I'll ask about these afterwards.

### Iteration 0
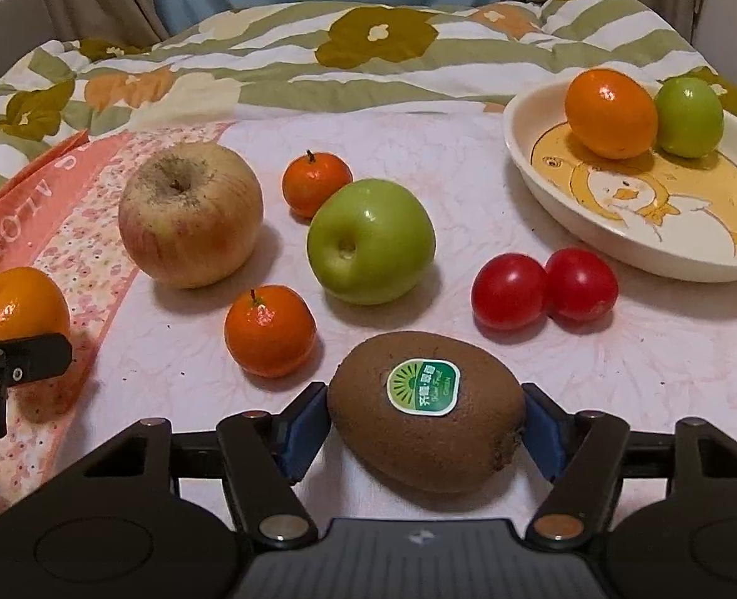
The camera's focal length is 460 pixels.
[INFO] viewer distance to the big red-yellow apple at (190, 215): 0.19 m
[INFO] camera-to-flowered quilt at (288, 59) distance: 0.87 m
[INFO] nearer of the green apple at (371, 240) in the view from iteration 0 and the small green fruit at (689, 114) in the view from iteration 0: the green apple
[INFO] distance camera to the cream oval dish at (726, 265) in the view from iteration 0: 0.15 m

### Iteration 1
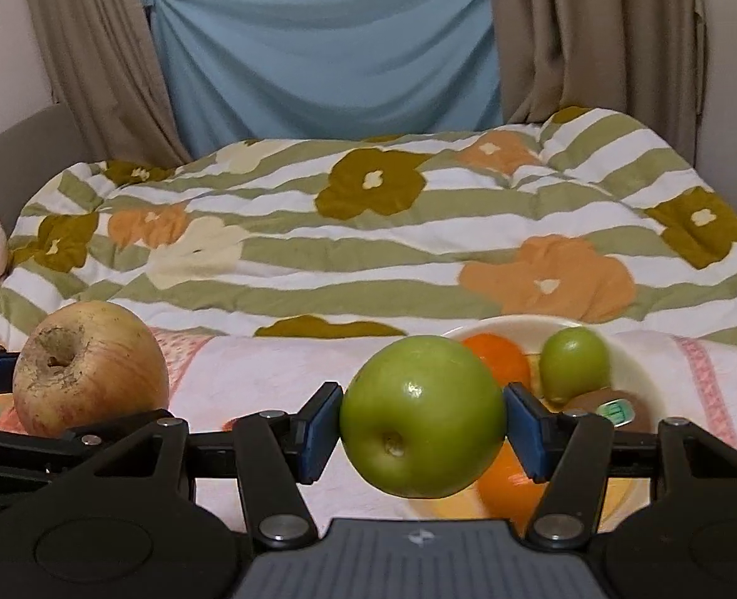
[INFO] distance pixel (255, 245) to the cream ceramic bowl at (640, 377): 0.77 m
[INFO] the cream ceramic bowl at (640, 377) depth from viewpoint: 0.29 m
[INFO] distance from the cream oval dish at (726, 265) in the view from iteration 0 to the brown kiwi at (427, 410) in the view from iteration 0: 0.15 m
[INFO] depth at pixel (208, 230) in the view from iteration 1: 1.01 m

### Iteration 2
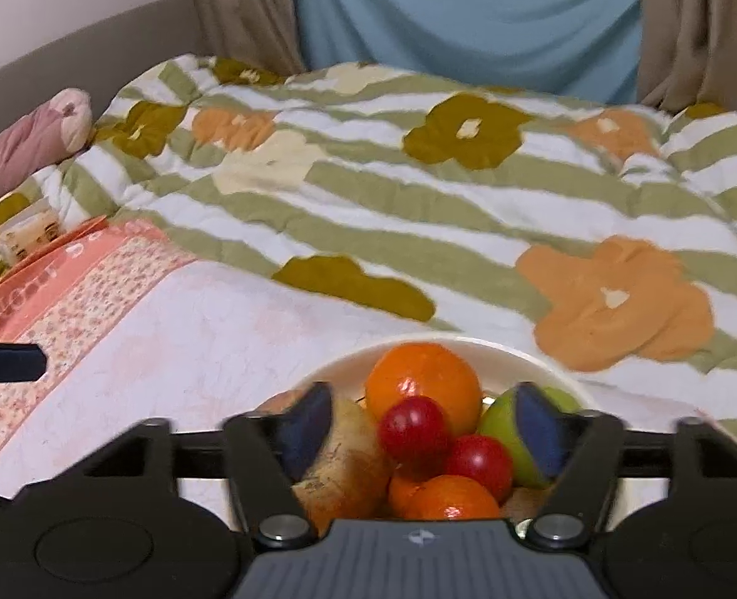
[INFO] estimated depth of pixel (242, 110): 1.12 m
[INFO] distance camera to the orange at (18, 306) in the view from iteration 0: 0.16 m
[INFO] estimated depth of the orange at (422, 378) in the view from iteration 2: 0.22 m
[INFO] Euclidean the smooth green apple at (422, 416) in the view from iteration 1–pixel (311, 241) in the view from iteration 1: 0.80 m
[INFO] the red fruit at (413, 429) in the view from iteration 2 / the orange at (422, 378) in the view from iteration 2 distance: 0.04 m
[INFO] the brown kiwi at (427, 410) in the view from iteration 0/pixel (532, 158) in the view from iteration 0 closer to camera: the brown kiwi at (427, 410) in the view from iteration 0
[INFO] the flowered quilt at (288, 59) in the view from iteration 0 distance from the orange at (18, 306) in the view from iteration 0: 0.87 m
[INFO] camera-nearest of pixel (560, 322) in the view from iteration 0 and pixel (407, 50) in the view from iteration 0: pixel (560, 322) in the view from iteration 0
